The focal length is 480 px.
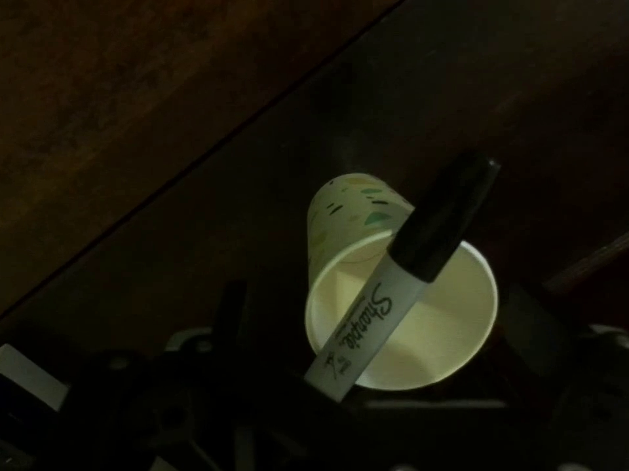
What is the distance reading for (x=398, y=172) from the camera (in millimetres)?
307

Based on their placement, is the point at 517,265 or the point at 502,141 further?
the point at 517,265

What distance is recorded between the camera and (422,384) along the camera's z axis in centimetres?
24.1

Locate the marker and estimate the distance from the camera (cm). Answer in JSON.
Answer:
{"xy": [392, 294], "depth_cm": 19.2}

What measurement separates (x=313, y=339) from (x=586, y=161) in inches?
8.79

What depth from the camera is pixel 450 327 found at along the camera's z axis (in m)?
0.241

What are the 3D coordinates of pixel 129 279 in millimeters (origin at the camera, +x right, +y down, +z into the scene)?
(-125, 29, 318)

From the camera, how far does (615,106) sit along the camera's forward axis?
30.5 cm

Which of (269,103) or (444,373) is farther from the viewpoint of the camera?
(269,103)

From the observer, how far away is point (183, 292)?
327 millimetres

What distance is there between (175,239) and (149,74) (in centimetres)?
10.3

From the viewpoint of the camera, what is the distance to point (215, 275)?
324 mm

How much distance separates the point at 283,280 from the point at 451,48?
0.178 metres

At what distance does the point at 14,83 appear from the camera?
10.35 inches

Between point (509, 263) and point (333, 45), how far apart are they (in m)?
0.196

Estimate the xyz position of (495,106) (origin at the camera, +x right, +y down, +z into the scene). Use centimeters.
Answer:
(10.8, -7.7, 29.5)

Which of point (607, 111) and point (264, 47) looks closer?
point (264, 47)

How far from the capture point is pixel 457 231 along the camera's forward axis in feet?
0.594
